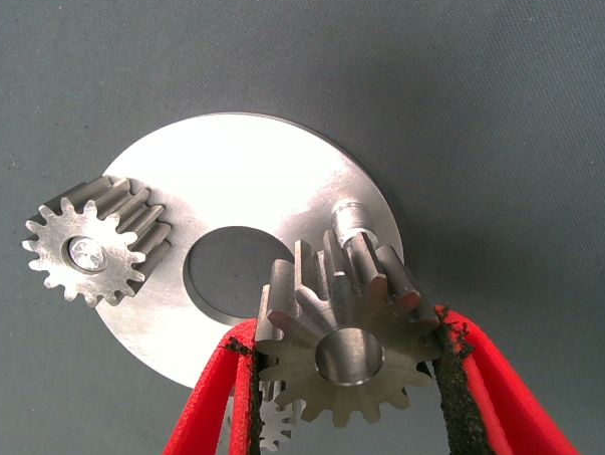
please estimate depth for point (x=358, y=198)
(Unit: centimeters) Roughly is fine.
15 cm

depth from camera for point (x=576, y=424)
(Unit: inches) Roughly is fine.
8 in

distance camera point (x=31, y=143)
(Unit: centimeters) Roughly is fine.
15 cm

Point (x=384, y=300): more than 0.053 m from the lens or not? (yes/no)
Yes

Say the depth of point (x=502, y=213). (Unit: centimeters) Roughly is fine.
16 cm

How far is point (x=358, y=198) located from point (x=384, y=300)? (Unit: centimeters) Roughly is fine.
7 cm

